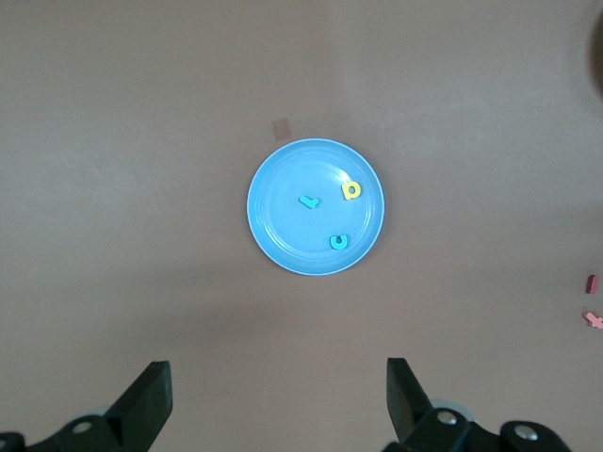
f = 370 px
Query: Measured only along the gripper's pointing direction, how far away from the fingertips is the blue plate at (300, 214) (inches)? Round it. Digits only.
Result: 15
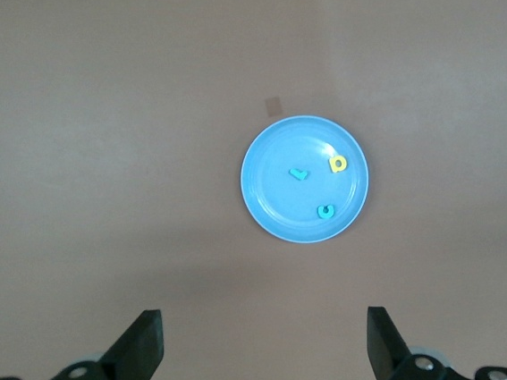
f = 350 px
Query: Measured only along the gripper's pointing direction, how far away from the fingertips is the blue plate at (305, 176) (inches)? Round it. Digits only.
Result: 16
